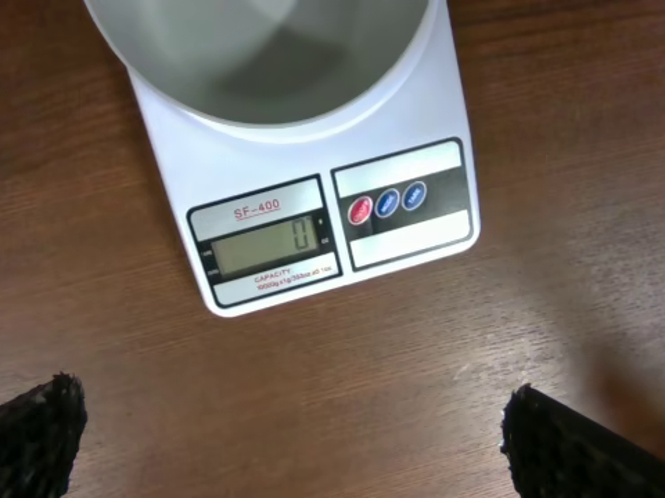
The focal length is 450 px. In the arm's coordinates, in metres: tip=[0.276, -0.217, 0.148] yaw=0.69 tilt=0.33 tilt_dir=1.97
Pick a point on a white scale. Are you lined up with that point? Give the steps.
White scale: at (327, 212)
Spot straight below the gripper: (274, 276)
Error right in the picture: about 0.027 m
Error up in the picture: about 0.034 m
Picture right, in the arm's axes = (cos(yaw), sin(yaw)) = (cos(0.69), sin(0.69)) = (0.771, 0.637)
Picture up, in the arm's axes = (-sin(yaw), cos(yaw)) = (-0.637, 0.771)
Move = error right * picture right + error up * picture up = 0.027 * (0.771, 0.637) + 0.034 * (-0.637, 0.771) = (-0.001, 0.043) m
Goal = tip + move = (0.276, -0.217) + (-0.001, 0.043) = (0.275, -0.174) m
Distance to move = sqrt((-0.001)^2 + 0.043^2) = 0.043 m
Lined up (within 0.02 m)? 0.043 >= 0.02, so no
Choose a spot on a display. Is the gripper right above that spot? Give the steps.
Display: at (244, 251)
Spot straight below the gripper: (274, 276)
Error right in the picture: about -0.016 m
Error up in the picture: about 0.014 m
Picture right, in the arm's axes = (cos(yaw), sin(yaw)) = (cos(0.69), sin(0.69)) = (0.771, 0.637)
Picture up, in the arm's axes = (-sin(yaw), cos(yaw)) = (-0.637, 0.771)
Move = error right * picture right + error up * picture up = -0.016 * (0.771, 0.637) + 0.014 * (-0.637, 0.771) = (-0.021, 0.001) m
Goal = tip + move = (0.276, -0.217) + (-0.021, 0.001) = (0.255, -0.216) m
Distance to move = sqrt((-0.021)^2 + 0.001^2) = 0.021 m
Lined up (within 0.02 m)? 0.021 >= 0.02, so no
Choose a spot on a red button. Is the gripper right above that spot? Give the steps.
Red button: at (362, 206)
Spot straight below the gripper: (274, 276)
Error right in the picture: about 0.044 m
Error up in the picture: about 0.036 m
Picture right, in the arm's axes = (cos(yaw), sin(yaw)) = (cos(0.69), sin(0.69)) = (0.771, 0.637)
Picture up, in the arm's axes = (-sin(yaw), cos(yaw)) = (-0.637, 0.771)
Move = error right * picture right + error up * picture up = 0.044 * (0.771, 0.637) + 0.036 * (-0.637, 0.771) = (0.011, 0.056) m
Goal = tip + move = (0.276, -0.217) + (0.011, 0.056) = (0.287, -0.161) m
Distance to move = sqrt(0.011^2 + 0.056^2) = 0.057 m
Lined up (within 0.02 m)? 0.057 >= 0.02, so no
